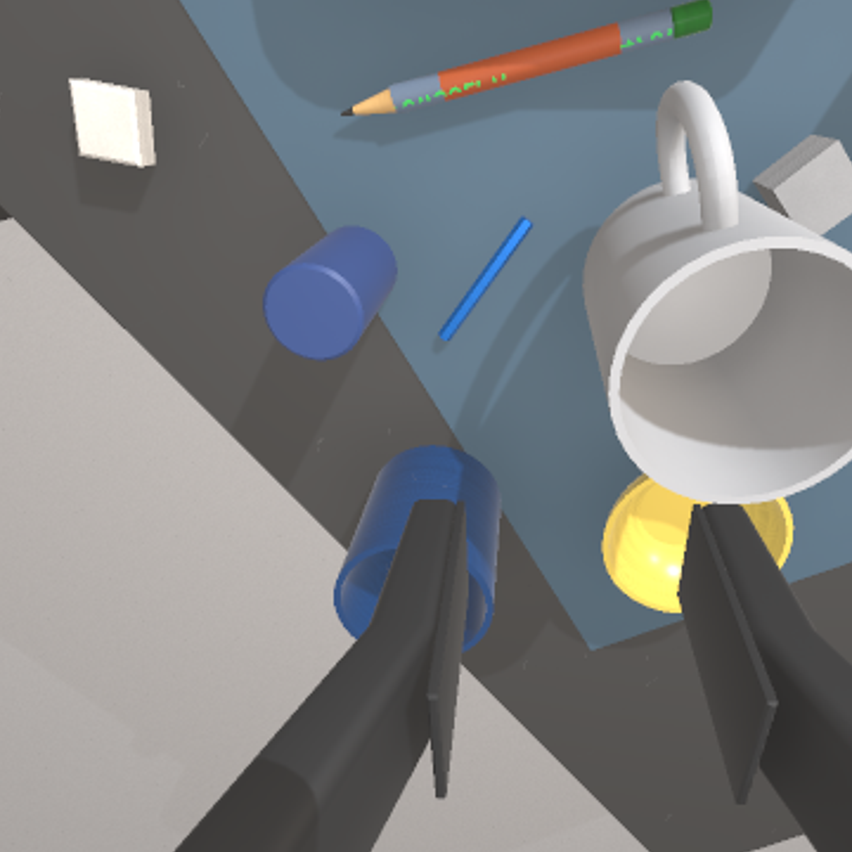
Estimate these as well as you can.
Input: Does aligning the hand with the surface at (640, 543) involve moving right?
Output: Yes
Input: What's the distance between the gripper's fingertips and the cube located at (812, 185) (centimeters)?
Output: Approximately 19.1 cm
Input: How far apart sideways are the gripper tips and the driver bit located at (486, 278), and in what direction (centimeters)?
Output: 2.6 cm left
Input: Give me the side offset to the pen located at (540, 60), measured from the fingertips. [centimeters]
Output: 0.5 cm left
Input: L/R offset to the mug located at (737, 332) from the tips (centimeters)?
Output: 8.4 cm right
Input: Left of the end effector or right of it, where's the mug located at (386, 524)?
Output: Left
